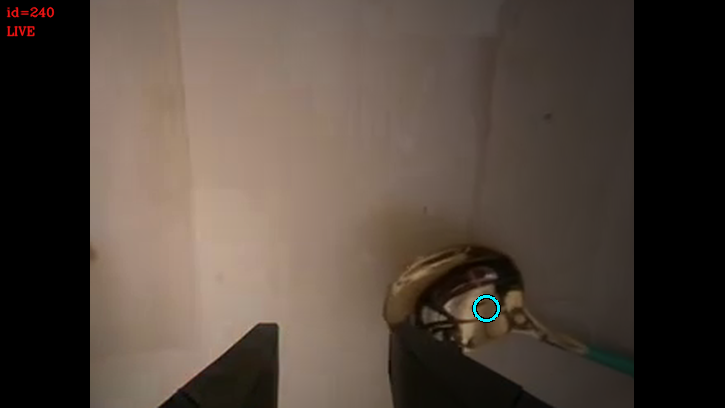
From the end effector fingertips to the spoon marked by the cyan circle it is 83 millimetres.
